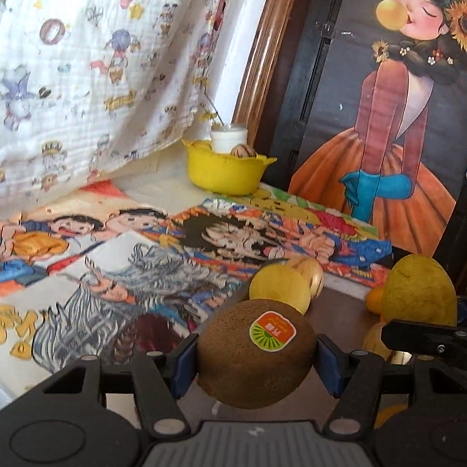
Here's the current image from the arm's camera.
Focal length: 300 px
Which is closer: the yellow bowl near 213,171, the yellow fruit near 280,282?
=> the yellow fruit
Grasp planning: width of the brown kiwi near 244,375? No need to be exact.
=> 5 cm
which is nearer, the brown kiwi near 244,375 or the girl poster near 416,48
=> the brown kiwi
